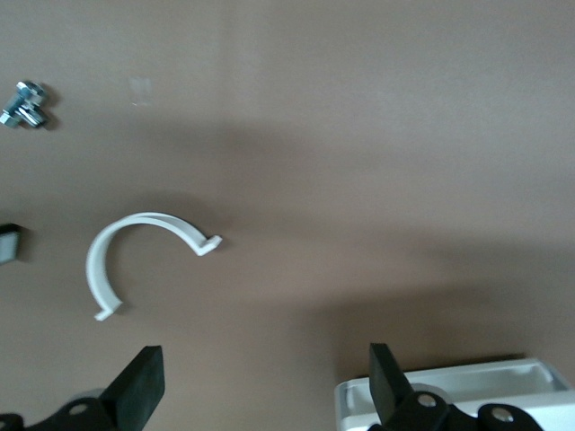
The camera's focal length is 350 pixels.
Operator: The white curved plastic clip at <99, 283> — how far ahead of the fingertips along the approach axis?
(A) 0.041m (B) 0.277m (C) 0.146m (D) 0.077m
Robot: B
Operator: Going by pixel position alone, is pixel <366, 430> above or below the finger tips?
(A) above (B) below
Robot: B
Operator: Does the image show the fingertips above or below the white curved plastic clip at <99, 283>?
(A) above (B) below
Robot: B
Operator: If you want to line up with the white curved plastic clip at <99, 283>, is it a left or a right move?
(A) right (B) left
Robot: B
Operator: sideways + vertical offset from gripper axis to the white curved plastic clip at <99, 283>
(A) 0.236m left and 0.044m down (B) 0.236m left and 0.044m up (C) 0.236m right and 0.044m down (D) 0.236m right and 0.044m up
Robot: A
